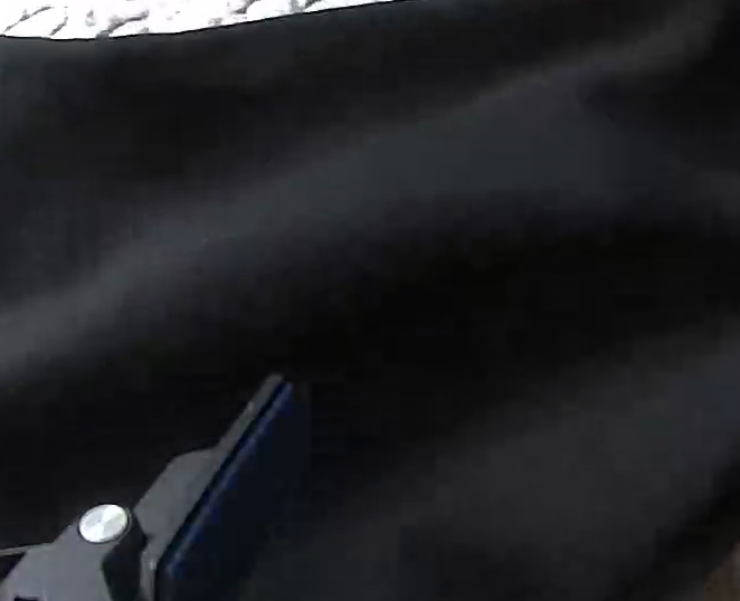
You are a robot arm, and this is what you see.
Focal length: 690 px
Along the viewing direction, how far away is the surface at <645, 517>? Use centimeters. around 14.0 cm
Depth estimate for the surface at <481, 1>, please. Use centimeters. around 21.0 cm
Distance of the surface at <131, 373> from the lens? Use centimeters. around 15.5 cm
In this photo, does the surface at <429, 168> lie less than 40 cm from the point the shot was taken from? yes
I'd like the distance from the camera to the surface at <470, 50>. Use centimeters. around 20.7 cm
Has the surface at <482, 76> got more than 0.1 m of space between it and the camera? yes
